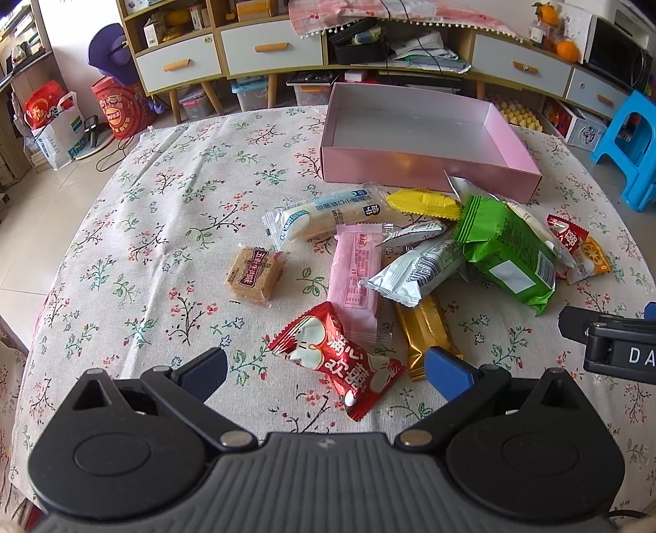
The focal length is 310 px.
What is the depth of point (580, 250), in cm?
24.0
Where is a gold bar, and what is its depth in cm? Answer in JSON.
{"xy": [427, 332], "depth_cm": 20.7}
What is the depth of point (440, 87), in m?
0.929
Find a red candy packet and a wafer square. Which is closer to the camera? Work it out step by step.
Red candy packet: pixel (340, 358), depth: about 18.5 cm
Wafer square: pixel (254, 274), depth: about 23.3 cm
Compare the depths: 18.5 < 23.3
Closer to the camera: red candy packet
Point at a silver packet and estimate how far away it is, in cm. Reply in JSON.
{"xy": [414, 272], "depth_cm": 19.1}
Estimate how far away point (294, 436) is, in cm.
6.1
